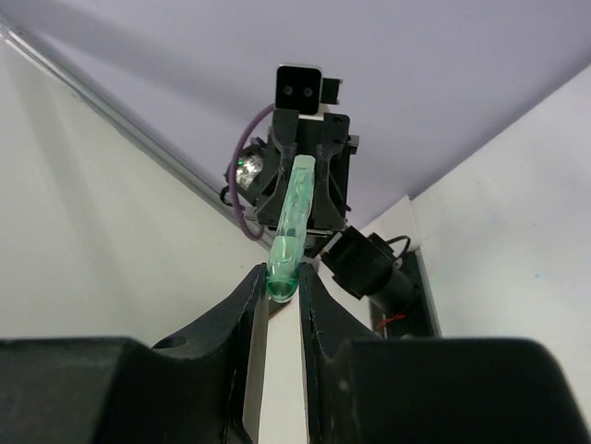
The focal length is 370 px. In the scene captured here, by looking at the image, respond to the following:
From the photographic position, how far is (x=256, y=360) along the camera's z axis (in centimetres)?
9.7

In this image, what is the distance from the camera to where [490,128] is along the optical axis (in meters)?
0.664

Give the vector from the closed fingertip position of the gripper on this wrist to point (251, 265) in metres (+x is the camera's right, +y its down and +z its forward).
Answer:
(-0.118, 0.091, 0.837)

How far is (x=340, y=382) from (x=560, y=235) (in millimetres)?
483

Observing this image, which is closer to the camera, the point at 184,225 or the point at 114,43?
the point at 114,43

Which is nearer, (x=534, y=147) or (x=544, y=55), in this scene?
(x=534, y=147)

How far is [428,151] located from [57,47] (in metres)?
0.742

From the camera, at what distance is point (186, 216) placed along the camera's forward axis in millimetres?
929

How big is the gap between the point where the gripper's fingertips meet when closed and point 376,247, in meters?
0.350

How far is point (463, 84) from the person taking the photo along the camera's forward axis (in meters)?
0.632

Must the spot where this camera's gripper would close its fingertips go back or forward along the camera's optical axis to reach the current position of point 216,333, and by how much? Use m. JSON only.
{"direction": "back", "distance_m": 0.069}

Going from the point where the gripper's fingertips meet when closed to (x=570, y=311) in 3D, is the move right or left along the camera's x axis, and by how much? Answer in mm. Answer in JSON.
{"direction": "right", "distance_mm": 272}

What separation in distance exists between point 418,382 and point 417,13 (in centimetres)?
68.4

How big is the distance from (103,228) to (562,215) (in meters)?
1.006

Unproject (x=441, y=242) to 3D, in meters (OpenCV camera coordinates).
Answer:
(0.229, 0.029, 0.577)

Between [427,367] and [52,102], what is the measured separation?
0.989 meters

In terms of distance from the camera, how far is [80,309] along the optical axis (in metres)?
1.140

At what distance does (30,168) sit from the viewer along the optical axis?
902 mm

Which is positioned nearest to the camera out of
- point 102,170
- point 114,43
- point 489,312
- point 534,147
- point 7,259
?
point 489,312

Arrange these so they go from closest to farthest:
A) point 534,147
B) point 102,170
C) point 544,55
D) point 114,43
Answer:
point 534,147
point 544,55
point 114,43
point 102,170

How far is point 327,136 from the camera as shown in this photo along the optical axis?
284 millimetres

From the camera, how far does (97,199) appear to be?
3.063ft

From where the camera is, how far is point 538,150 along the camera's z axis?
53.7 cm

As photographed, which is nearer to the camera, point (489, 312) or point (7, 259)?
point (489, 312)

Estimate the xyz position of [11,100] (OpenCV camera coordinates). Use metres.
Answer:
(-0.640, -0.278, 0.808)

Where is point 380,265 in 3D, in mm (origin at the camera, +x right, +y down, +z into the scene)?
(110, 54, 479)

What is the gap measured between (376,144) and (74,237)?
33.34 inches
